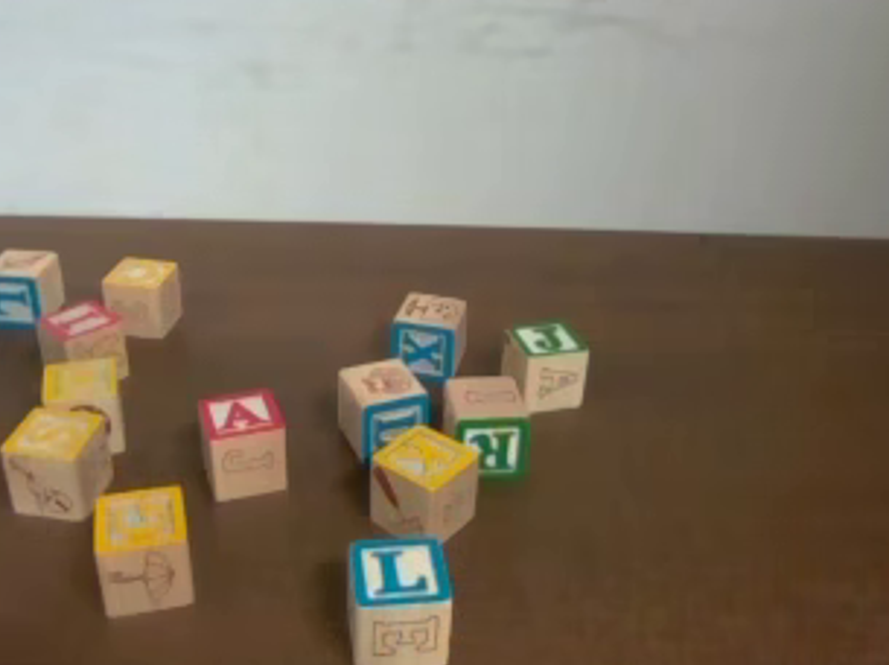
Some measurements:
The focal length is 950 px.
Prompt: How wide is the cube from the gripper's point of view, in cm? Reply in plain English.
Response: The cube: about 3.2 cm.

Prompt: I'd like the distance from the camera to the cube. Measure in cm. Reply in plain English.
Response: 37.0 cm or so.

